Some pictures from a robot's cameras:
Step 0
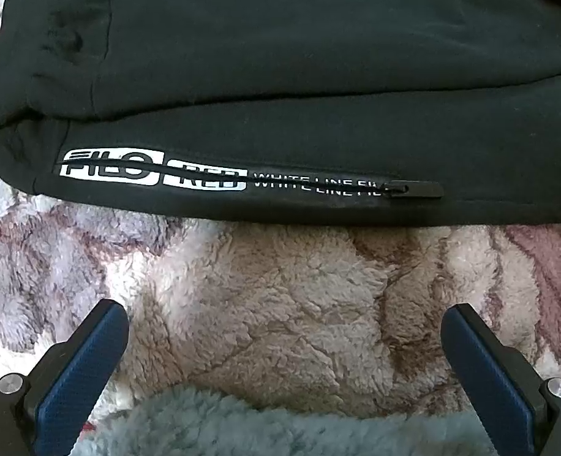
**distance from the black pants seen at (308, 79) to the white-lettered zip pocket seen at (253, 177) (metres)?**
They're about 0.05 m apart.

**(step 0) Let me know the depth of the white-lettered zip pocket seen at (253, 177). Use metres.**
That's 0.14 m.

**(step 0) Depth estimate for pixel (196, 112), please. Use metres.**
It's 0.15 m away.

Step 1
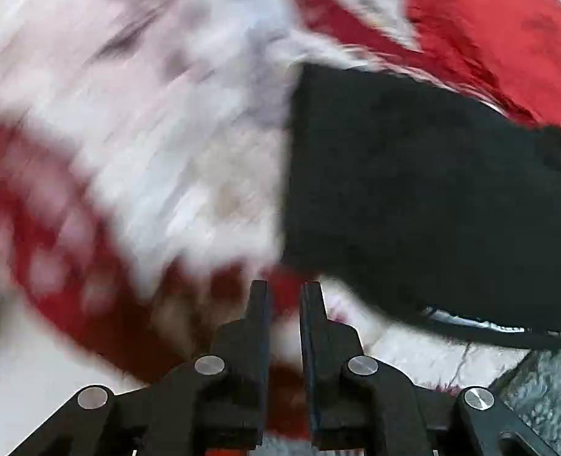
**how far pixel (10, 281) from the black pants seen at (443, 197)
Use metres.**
approx 0.24 m

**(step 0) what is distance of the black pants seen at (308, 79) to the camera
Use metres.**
Looks like 0.15 m.

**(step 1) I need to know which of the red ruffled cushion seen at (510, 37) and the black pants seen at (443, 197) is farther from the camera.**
The red ruffled cushion.

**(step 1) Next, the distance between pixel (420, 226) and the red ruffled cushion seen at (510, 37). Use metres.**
Approximately 0.41 m.

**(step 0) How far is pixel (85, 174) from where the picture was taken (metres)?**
I'd say 0.13 m.

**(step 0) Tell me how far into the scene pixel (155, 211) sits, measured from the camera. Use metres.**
It's roughly 0.13 m from the lens.

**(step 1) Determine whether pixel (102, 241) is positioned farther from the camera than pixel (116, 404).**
Yep

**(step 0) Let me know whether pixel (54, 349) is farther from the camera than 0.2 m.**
Nope

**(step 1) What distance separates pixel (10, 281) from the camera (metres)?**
Roughly 0.16 m.

